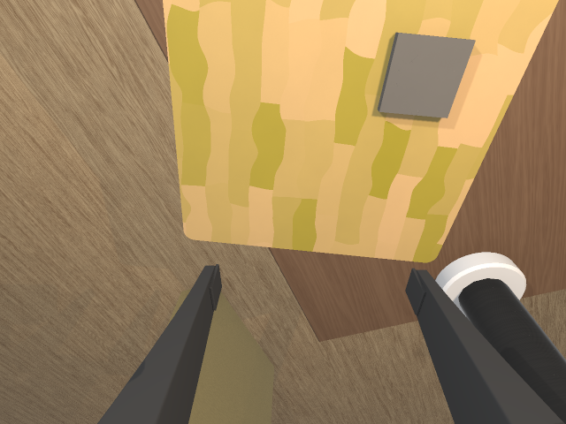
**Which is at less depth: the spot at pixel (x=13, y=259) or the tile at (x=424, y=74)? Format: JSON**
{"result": "tile at (x=424, y=74)"}

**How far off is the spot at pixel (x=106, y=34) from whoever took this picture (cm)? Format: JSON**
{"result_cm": 98.3}

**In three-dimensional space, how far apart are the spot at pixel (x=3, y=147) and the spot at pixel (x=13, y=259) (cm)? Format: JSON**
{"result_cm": 62.1}

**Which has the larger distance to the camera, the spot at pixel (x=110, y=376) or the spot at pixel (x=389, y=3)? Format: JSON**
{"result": "spot at pixel (x=110, y=376)"}

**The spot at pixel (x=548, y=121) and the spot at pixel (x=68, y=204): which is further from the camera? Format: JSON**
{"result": "spot at pixel (x=68, y=204)"}

